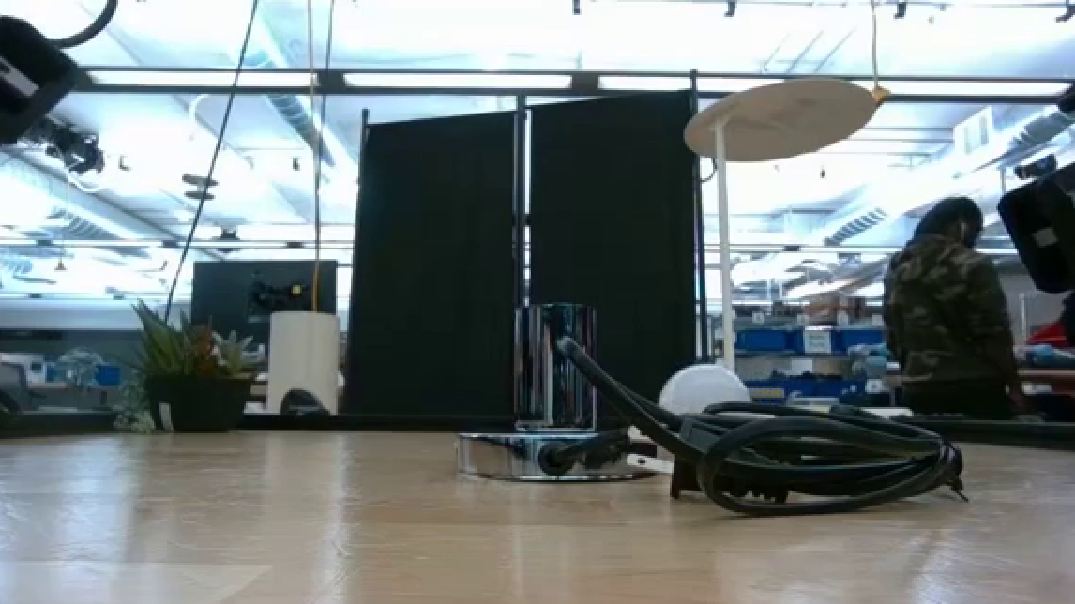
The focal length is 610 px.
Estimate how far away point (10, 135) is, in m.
0.29
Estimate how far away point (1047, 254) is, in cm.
33.4
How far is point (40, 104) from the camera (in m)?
0.30
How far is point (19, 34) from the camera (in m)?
0.30
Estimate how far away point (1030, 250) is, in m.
0.33
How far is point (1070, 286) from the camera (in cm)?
32.2
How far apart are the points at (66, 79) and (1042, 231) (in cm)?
51.9
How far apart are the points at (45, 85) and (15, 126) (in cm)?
3.1
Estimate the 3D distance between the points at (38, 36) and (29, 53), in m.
0.01
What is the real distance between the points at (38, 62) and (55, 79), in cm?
2.0
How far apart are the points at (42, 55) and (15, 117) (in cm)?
4.7
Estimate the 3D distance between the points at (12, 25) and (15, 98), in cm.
3.7
